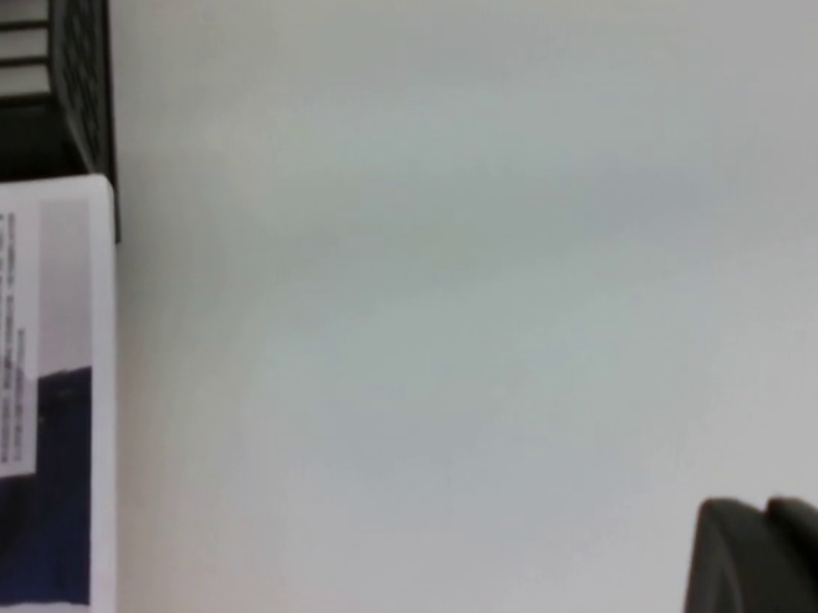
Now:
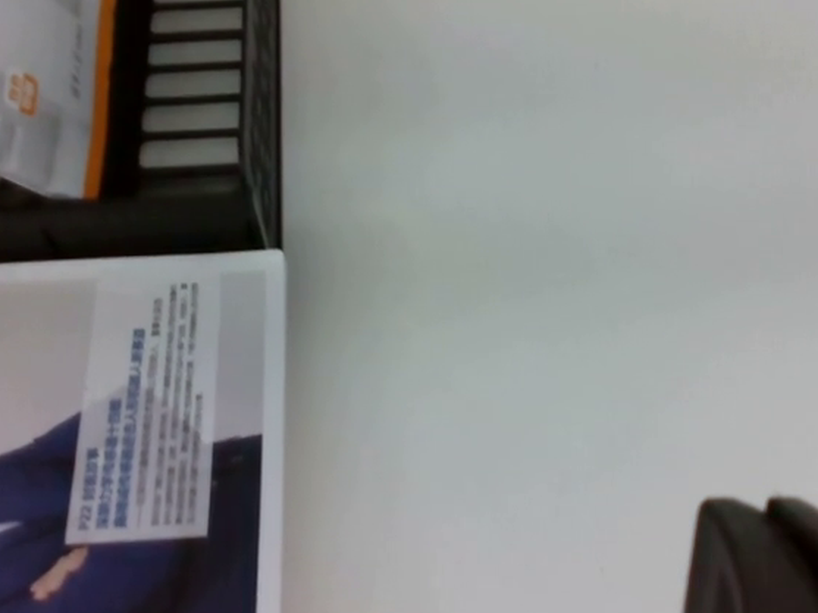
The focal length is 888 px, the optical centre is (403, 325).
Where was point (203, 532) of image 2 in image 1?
[31, 469]
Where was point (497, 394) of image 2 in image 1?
[344, 319]
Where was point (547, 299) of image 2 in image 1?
[392, 222]
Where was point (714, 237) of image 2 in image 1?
[552, 156]
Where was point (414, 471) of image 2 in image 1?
[263, 399]
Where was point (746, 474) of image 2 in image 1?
[584, 381]
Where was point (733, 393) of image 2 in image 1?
[571, 305]
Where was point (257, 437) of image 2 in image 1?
[86, 370]
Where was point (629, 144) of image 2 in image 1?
[469, 67]
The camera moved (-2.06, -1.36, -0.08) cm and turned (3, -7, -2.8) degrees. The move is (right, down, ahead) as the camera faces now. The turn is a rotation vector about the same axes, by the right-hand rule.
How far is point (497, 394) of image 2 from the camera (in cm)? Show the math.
Match in image 1: (344, 319)
Lens distortion: small
Without the rotation = (344, 319) rotated by (-3, 7, 2.8) degrees = (452, 365)
Shift in x = 452 − 497 = -45 px
Pixels from centre = 452 − 403 = 49 px
Depth = (focal length × move right − pixels from centre × move ahead) / shift = (888 × (-2.06) − 49 × (-0.08)) / (-45) = (-1829.28 − (-3.92)) / (-45) = -1825.36 / (-45) = 40.6 cm
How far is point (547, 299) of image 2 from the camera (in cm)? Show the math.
Match in image 1: (392, 222)
Lens distortion: small
Without the rotation = (392, 222) rotated by (-3, 7, 2.8) degrees = (505, 271)
Shift in x = 505 − 547 = -42 px
Pixels from centre = 505 − 403 = 102 px
Depth = (focal length × move right − pixels from centre × move ahead) / shift = (888 × (-2.06) − 102 × (-0.08)) / (-42) = (-1829.28 − (-8.16)) / (-42) = -1821.12 / (-42) = 43.4 cm
